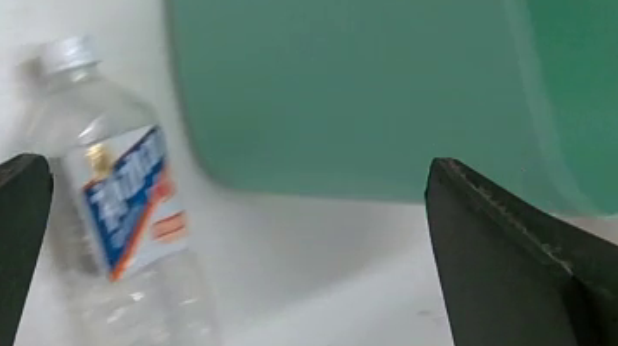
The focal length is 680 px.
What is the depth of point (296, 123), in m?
0.360
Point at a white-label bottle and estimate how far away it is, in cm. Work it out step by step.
Pixel: (151, 308)
Endpoints: (72, 227), (178, 195)
Size in the image = sqrt((178 - 72)^2 + (227 - 195)^2) = 111 px
Real size ≈ 5.7 cm
Distance = focal length * real size / size in the image = 680 * 5.7 / 111 = 34.9 cm
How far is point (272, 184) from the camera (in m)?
0.413
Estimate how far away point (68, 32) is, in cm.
40.6
